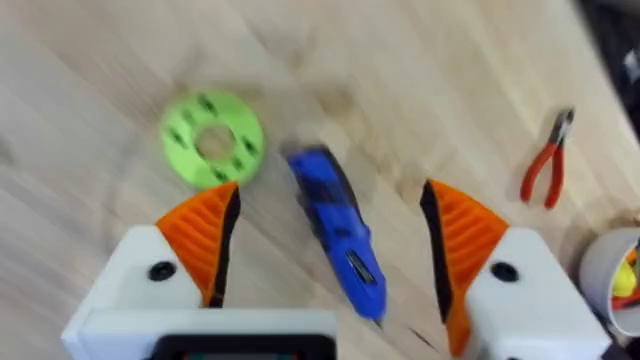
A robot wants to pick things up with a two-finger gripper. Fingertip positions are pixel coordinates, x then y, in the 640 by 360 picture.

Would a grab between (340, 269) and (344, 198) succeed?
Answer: No

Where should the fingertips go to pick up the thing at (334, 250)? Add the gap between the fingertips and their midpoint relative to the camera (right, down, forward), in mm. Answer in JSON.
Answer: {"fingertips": [[311, 248], [372, 219]], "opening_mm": 75, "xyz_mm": [20, 66, 403]}

